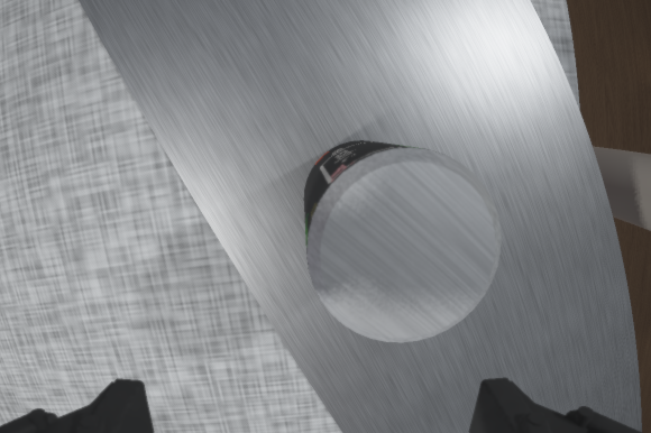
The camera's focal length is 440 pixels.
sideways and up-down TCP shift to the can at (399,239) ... Right by 2.7 centimeters / up by 3.9 centimeters.
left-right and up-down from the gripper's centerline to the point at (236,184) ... Left by 4.1 centimeters / up by 3.9 centimeters.
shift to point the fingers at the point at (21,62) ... Left by 18.5 centimeters / up by 12.8 centimeters.
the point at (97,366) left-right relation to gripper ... Left.
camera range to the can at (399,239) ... 13.2 centimeters.
